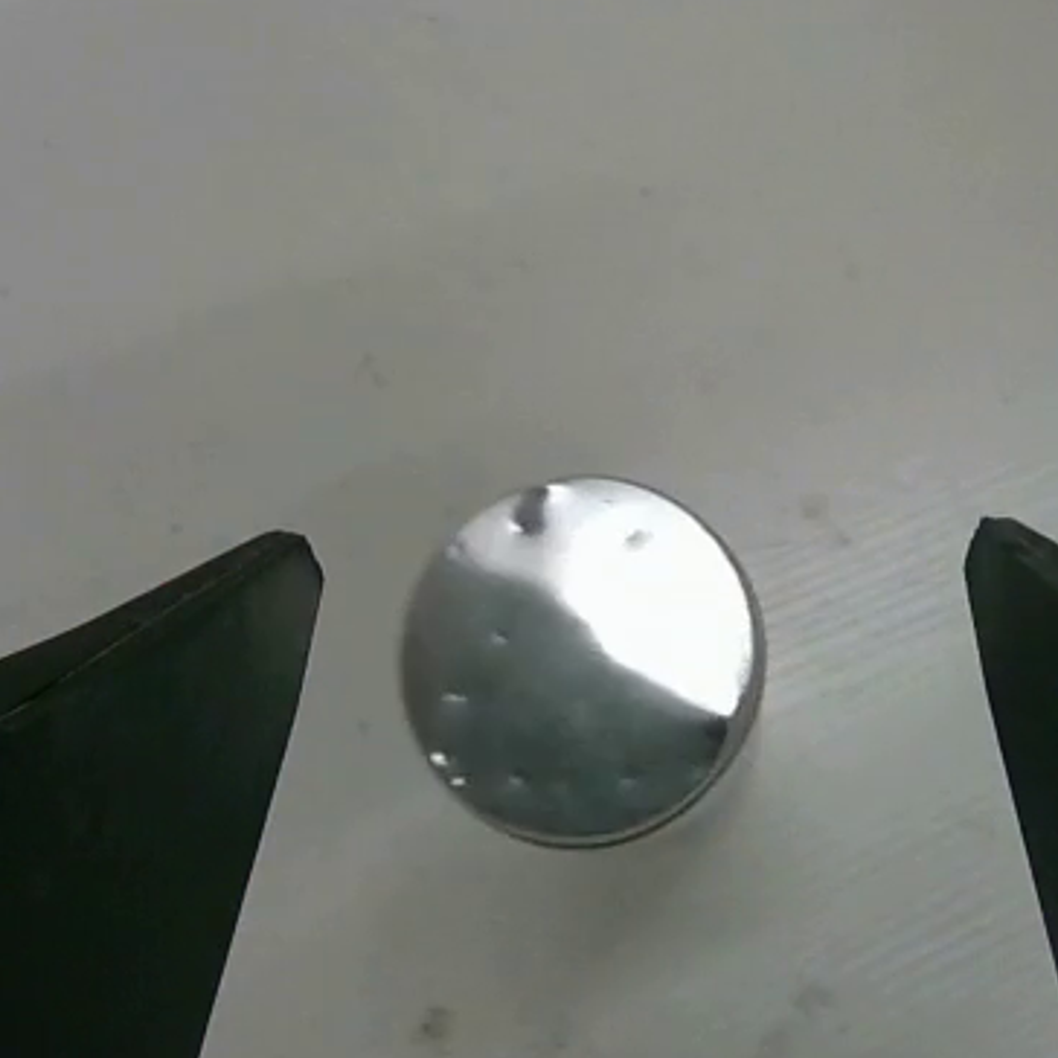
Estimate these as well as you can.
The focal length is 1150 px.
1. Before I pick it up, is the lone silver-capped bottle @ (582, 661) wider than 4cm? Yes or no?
Yes.
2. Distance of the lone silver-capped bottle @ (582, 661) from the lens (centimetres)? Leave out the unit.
17.9
